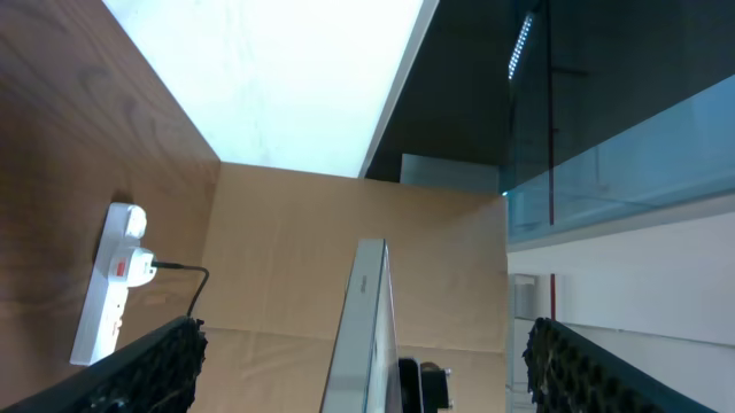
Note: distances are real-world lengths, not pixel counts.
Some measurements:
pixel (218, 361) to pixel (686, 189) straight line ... 142.6 cm
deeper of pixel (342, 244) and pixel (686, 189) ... pixel (686, 189)
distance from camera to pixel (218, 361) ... 86.0 cm
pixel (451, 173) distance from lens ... 100.6 cm
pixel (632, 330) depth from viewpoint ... 217.8 cm
